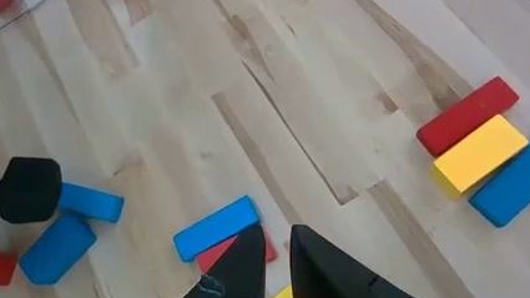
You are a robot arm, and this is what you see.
camera fixed. does the red block at (x=493, y=97) move left or right to get centred horizontally?
left
keeping the gripper still, which horizontal direction in the frame should the yellow block at (x=495, y=141) go to line up with it?
left
